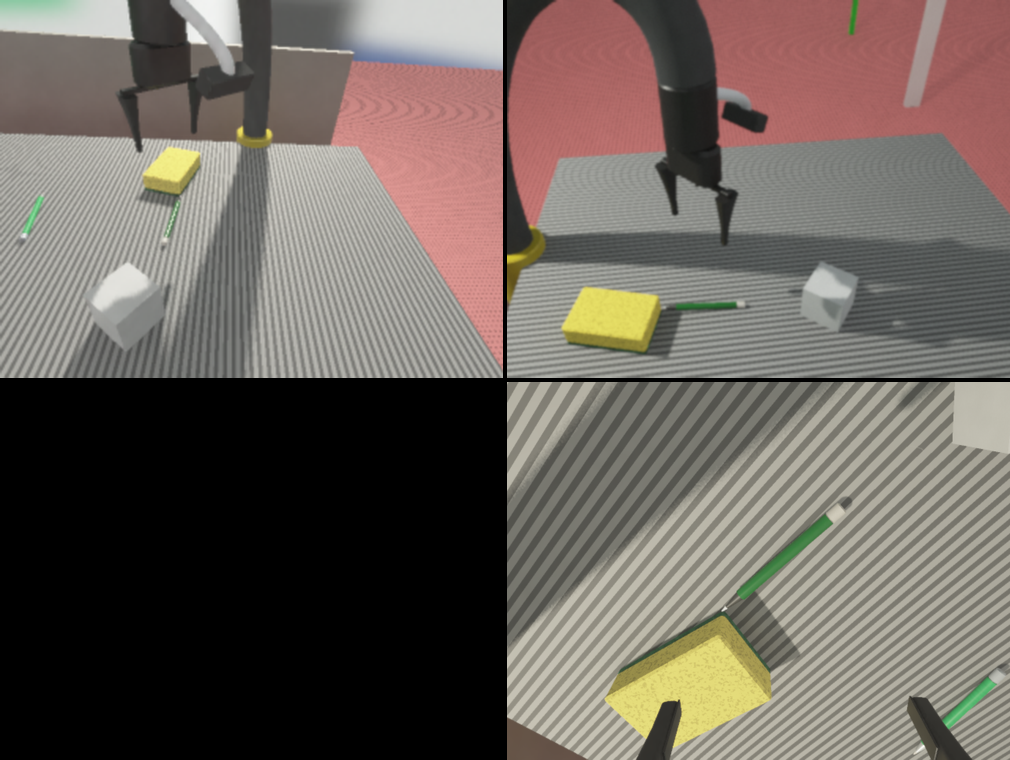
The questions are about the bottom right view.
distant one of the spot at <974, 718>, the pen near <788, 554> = the spot at <974, 718>
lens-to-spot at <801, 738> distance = 14.1 inches
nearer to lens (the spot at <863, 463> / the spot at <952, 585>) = the spot at <863, 463>
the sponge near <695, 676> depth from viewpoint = 11.0 inches
